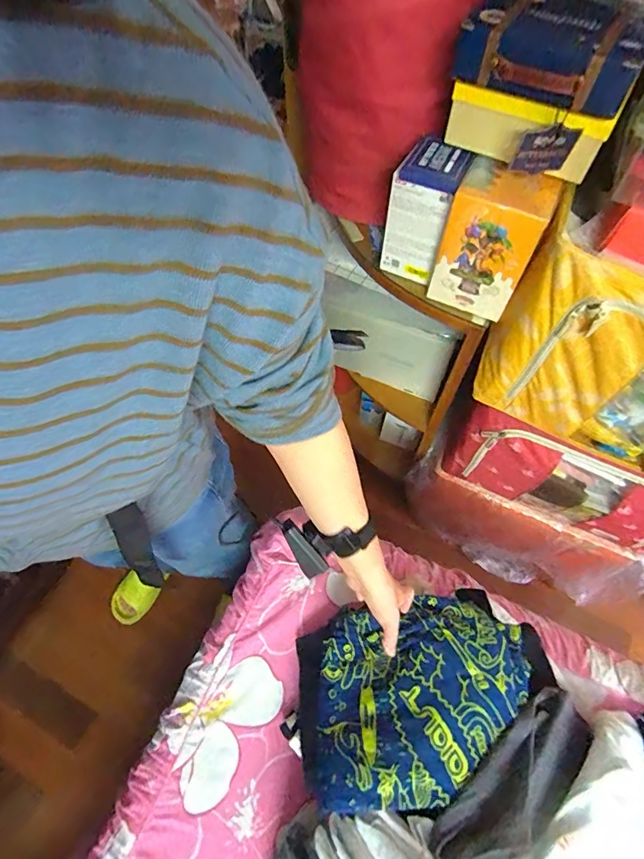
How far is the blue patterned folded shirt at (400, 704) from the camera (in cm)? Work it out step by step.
Endpoints: (299, 691), (531, 691)
Physical size ≈ 29.7 cm
Apparent size = 531 - 299 = 232 px
Focal length ≈ 440 px
Depth = focal length × physical size / apparent size = 440 × 29.7 / 232 = 56.3 cm
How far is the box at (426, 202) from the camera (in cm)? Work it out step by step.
Endpoints: (441, 141), (392, 275)
Physical size ≈ 23.3 cm
Apparent size = √((441 - 392)² + (275 - 141)²) = 143 px
Depth = focal length × physical size / apparent size = 440 × 23.3 / 143 = 71.7 cm
